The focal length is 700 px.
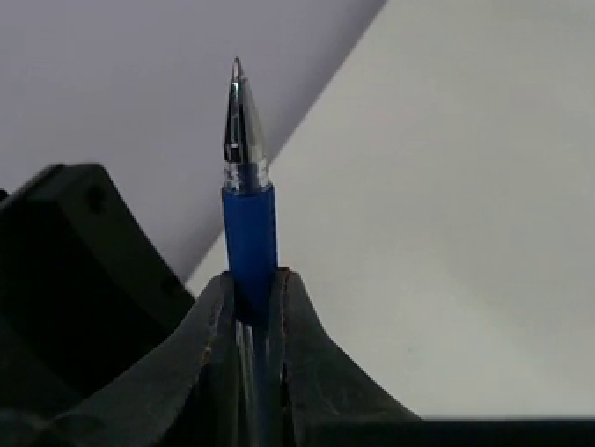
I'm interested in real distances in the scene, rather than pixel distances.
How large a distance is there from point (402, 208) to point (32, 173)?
0.32 metres

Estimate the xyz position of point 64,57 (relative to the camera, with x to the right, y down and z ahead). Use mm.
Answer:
(-187, -134, 550)

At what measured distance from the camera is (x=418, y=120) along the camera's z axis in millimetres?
502

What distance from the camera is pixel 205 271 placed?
634mm

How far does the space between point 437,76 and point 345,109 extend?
0.10 metres

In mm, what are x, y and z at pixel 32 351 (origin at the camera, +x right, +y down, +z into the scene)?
(-60, 29, 157)

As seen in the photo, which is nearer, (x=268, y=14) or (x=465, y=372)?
(x=465, y=372)

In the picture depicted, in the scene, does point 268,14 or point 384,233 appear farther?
point 268,14

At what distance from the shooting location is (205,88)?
0.60 metres

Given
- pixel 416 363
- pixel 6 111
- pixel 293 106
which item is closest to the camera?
pixel 416 363

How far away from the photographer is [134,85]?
58.2cm

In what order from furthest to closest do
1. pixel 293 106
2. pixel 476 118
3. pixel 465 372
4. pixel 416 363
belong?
pixel 293 106 > pixel 476 118 > pixel 416 363 > pixel 465 372

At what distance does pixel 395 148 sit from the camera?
0.51m

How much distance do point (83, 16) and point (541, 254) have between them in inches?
15.17

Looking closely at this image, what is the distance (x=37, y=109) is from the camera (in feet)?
1.85

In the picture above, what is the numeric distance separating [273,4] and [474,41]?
0.600 ft

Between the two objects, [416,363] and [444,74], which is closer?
[416,363]

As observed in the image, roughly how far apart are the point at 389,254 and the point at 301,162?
15.6 centimetres

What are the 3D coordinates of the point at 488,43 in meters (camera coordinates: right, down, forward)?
(0.132, -0.125, 0.479)

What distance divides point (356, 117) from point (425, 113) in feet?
0.25

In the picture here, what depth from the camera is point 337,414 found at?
7.8 centimetres

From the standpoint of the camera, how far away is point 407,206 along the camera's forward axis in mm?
474

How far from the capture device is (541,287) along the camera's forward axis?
14.67 inches
